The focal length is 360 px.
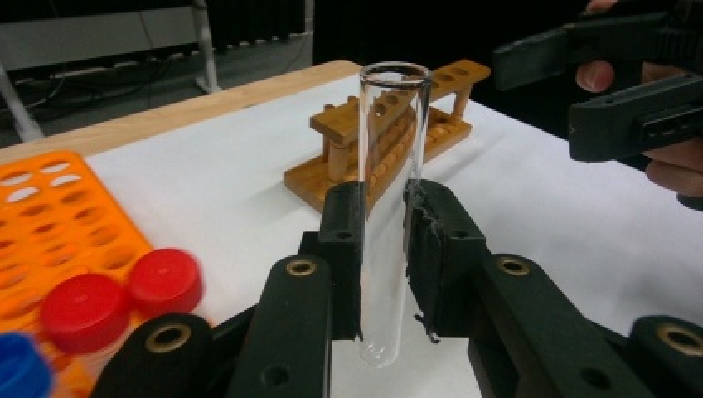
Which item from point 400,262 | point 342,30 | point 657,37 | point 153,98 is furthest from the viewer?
point 153,98

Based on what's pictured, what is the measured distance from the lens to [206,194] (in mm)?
319

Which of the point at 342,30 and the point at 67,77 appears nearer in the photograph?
the point at 342,30

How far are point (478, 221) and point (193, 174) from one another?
10.61 inches

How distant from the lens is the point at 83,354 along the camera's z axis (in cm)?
9.7

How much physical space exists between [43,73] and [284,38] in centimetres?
137.5

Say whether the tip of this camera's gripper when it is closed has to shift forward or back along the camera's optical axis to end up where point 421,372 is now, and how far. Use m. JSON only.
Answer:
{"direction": "forward", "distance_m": 0.106}

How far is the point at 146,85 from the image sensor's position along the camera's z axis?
179.9 centimetres

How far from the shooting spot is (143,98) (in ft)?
5.551

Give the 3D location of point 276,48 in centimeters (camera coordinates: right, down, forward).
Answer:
(-49.1, -99.3, 237.1)

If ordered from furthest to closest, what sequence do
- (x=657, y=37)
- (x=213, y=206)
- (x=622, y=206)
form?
(x=622, y=206) > (x=213, y=206) > (x=657, y=37)

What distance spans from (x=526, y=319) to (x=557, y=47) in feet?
0.705

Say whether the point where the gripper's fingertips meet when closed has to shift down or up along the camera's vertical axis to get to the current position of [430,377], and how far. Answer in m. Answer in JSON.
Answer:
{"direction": "down", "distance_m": 0.101}

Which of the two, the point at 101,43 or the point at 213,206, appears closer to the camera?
the point at 213,206

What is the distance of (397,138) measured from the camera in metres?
0.076

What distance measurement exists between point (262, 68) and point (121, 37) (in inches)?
31.00

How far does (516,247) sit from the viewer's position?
310mm

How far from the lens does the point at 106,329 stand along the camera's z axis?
97 millimetres

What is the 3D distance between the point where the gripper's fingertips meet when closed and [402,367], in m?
0.145

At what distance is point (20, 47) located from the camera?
124.7cm

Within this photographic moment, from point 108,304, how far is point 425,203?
9.0cm

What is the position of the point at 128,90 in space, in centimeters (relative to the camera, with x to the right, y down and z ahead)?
(-108.1, -52.9, 173.7)

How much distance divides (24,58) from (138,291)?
169.0 cm

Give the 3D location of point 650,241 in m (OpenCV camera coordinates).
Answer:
(0.285, 0.040, 0.338)

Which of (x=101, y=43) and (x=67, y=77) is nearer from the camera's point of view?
(x=101, y=43)

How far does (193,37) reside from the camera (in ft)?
5.335

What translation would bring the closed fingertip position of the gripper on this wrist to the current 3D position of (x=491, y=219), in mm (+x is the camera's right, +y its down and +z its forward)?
(121, 13, 222)
